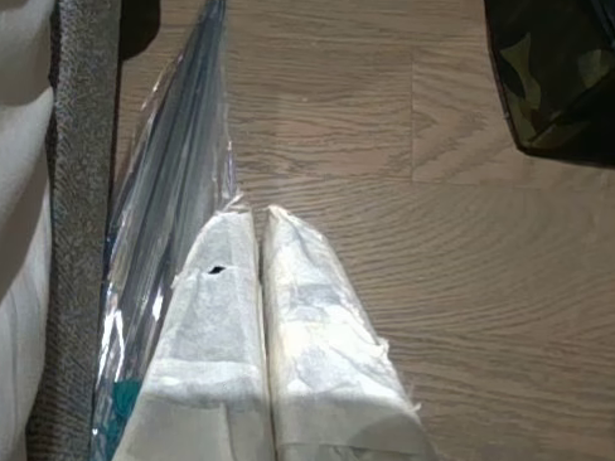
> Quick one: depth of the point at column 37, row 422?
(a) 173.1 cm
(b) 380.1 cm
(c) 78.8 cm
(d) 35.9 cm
d
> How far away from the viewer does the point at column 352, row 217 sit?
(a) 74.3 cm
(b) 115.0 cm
a
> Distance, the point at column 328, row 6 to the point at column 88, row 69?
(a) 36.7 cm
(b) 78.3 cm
a
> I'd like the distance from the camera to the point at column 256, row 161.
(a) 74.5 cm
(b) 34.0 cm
a
